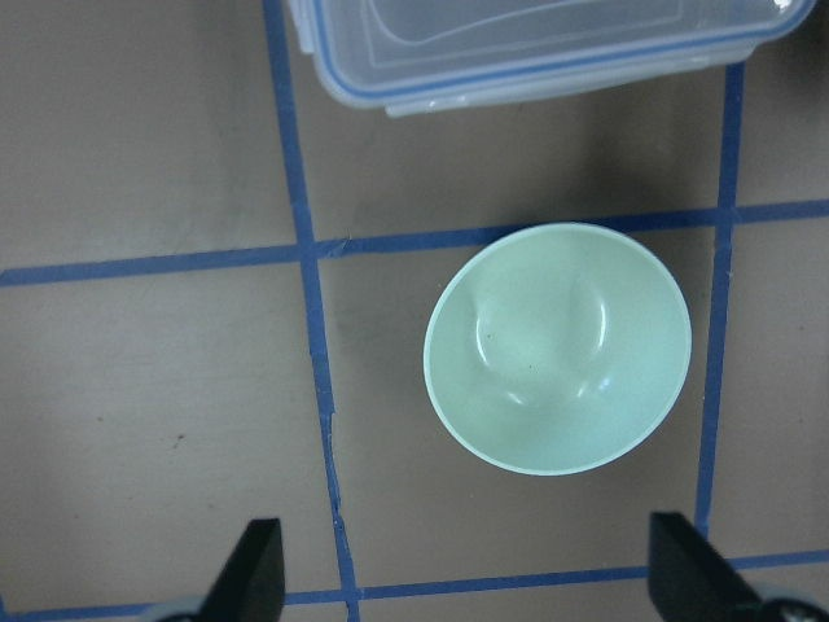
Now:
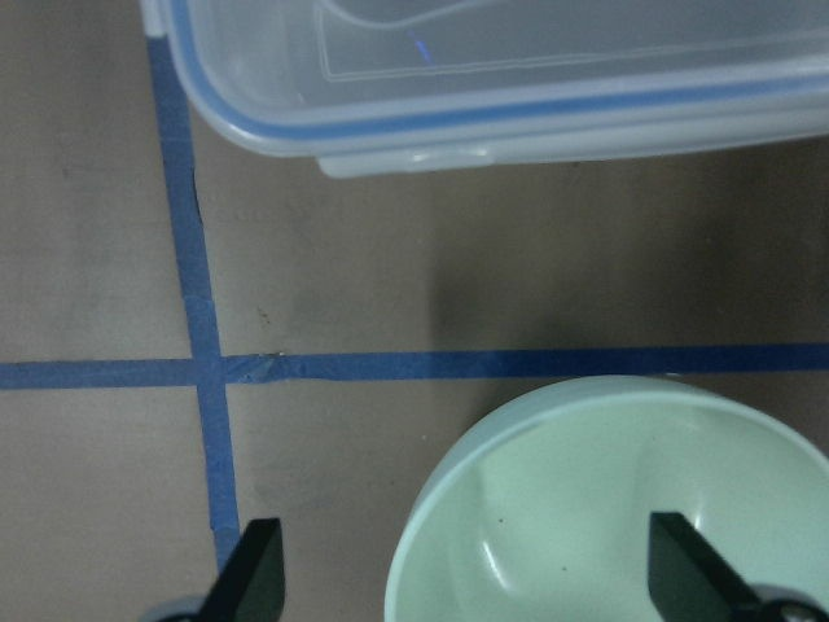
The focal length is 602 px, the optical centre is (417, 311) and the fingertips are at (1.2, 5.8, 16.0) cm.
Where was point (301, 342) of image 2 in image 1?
[362, 230]
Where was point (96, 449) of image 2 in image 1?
[239, 305]
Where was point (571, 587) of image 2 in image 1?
[536, 378]
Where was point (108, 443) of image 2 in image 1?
[246, 301]
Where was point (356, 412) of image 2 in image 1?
[397, 273]
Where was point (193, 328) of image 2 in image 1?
[297, 224]
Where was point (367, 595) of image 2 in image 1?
[410, 393]
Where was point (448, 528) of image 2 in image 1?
[456, 333]
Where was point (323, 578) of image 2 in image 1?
[381, 384]
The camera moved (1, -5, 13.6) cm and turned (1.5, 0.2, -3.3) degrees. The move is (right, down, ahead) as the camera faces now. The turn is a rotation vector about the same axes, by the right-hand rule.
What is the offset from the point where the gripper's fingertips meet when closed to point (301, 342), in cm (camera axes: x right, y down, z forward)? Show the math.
Match in image 1: (362, 230)
Lens distortion: small
Without the rotation = (362, 230) rotated by (-1.5, -0.2, 3.3) degrees = (364, 243)
Disparity in y = 243 - 342 = -99 px
Pixels from centre = 243 - 311 = -68 px
Depth = (focal length * move down - pixels from centre * move ahead) / disparity = (602 * (-5) - (-68) * 13.6) / (-99) = (-3010 - (-924.8)) / (-99) = -2085.2 / (-99) = 21.1 cm
Right of the camera = (x - centre x) * depth / focal length = (301 - 417) * 21.1 / 602 = -4.1 cm
Down from the camera = (y - centre y) * depth / focal length = (342 - 311) * 21.1 / 602 = 1.1 cm
From the fingertips = (right, down, depth) - fingertips = (-4.1, 1.1, 21.1) - (1.2, 5.8, 16.0) = (-5.3, -4.7, 5.1) cm
Between the fingers? no
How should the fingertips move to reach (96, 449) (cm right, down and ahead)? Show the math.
Match in image 1: (239, 305)
Lens distortion: small
Without the rotation = (239, 305) rotated by (-1.5, -0.2, 3.3) degrees = (237, 310)
Disparity in x = 237 - 96 = 141 px
Pixels from centre = 237 - 417 = -180 px
Depth = (focal length * move right - pixels from centre * move ahead) / disparity = (602 * 1 - (-180) * 13.6) / 141 = (602 - (-2448)) / 141 = 3050 / 141 = 21.6 cm
Right of the camera = (x - centre x) * depth / focal length = (96 - 417) * 21.6 / 602 = -11.5 cm
Down from the camera = (y - centre y) * depth / focal length = (449 - 311) * 21.6 / 602 = 5.0 cm
From the fingertips = (right, down, depth) - fingertips = (-11.5, 5.0, 21.6) - (1.2, 5.8, 16.0) = (-12.7, -0.8, 5.6) cm
Between the fingers? no
